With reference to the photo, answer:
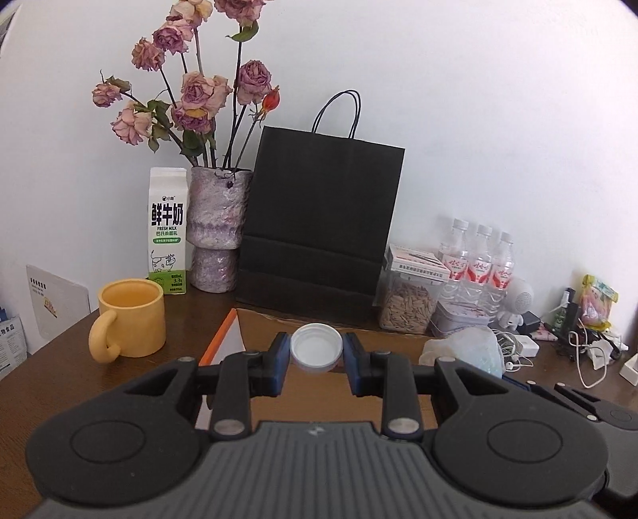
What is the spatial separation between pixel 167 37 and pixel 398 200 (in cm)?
52.3

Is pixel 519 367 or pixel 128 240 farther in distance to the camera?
pixel 128 240

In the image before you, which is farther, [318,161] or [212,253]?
[212,253]

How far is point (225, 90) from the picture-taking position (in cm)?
38.5

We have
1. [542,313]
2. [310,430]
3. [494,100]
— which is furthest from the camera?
[542,313]

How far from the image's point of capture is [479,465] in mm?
42

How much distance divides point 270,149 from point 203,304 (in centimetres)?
30.0

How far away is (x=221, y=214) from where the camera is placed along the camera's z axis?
1.662 feet

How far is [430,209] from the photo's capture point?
58.8 cm

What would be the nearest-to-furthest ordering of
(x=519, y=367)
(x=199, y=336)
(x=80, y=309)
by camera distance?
(x=199, y=336)
(x=519, y=367)
(x=80, y=309)

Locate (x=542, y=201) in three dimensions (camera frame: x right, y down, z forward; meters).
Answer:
(0.541, -0.155, 0.551)

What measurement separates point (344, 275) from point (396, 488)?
0.486 metres

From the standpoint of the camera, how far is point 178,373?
8.3cm

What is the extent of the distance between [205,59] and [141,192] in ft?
1.174

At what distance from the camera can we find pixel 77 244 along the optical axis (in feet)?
2.275

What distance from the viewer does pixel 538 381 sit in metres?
0.406

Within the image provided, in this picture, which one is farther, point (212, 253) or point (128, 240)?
point (128, 240)

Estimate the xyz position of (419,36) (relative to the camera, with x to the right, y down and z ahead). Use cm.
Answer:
(22.4, -50.2, 47.9)

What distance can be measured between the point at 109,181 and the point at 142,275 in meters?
0.276

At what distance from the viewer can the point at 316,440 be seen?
55 mm

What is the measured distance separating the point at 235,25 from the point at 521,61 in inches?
27.02

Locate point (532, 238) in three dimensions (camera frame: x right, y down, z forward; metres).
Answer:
(0.519, -0.068, 0.578)

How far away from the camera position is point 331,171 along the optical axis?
1.599ft
